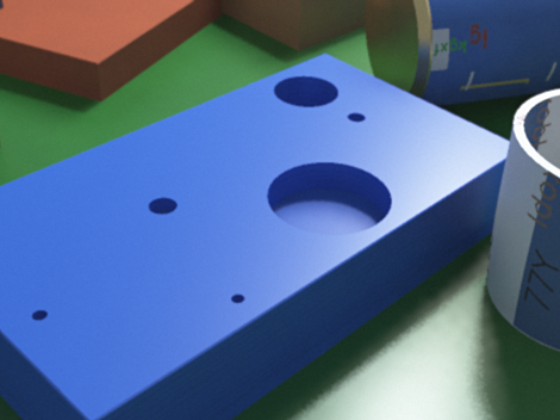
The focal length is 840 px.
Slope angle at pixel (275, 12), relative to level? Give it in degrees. 90 degrees
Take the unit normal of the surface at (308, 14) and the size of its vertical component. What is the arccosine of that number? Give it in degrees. 90 degrees
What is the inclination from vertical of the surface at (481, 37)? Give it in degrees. 18 degrees
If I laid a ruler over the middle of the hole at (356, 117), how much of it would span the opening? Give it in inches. 0.3 in
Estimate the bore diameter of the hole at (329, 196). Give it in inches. 1.7 in
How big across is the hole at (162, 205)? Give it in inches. 0.4 in
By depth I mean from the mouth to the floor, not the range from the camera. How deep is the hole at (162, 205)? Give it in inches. 0.2 in
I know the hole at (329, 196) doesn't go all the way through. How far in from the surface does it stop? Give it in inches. 0.5 in
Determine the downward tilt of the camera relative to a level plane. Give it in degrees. 36 degrees
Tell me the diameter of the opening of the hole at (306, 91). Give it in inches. 1.1 in
